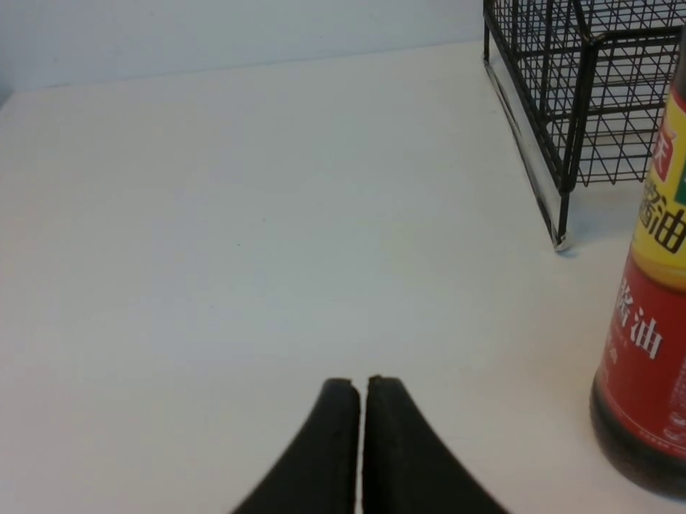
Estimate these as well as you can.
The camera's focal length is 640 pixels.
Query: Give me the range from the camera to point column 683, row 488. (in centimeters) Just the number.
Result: 21.7
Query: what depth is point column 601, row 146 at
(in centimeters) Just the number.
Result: 40.2
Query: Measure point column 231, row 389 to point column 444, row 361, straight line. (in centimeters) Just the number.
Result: 9.5
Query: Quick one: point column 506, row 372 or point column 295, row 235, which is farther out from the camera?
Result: point column 295, row 235
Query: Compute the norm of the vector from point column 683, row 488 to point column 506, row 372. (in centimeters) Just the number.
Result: 8.0
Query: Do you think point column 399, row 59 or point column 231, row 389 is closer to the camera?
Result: point column 231, row 389
